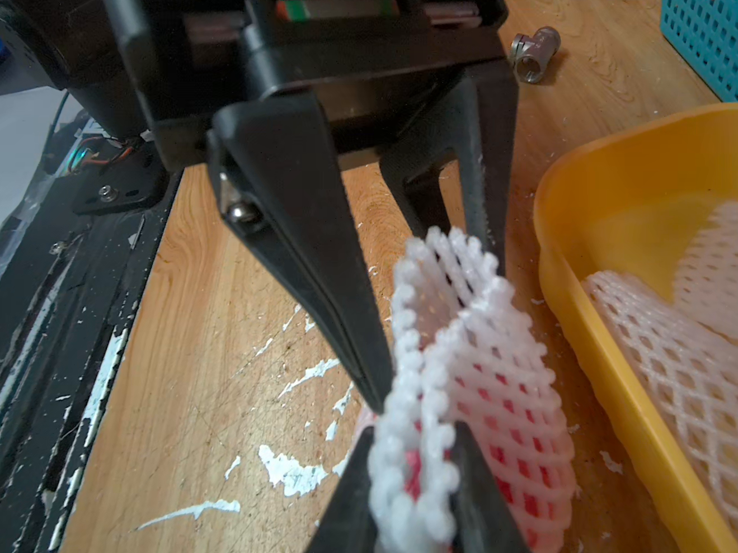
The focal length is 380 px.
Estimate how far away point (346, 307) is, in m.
0.09
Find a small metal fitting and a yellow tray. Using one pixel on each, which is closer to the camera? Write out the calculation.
Small metal fitting: at (534, 50), depth ≈ 32.8 cm
Yellow tray: at (626, 197), depth ≈ 23.5 cm
Comparison: 23.5 < 32.8
Closer: yellow tray
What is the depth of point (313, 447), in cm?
19.6
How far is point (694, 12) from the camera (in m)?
0.30
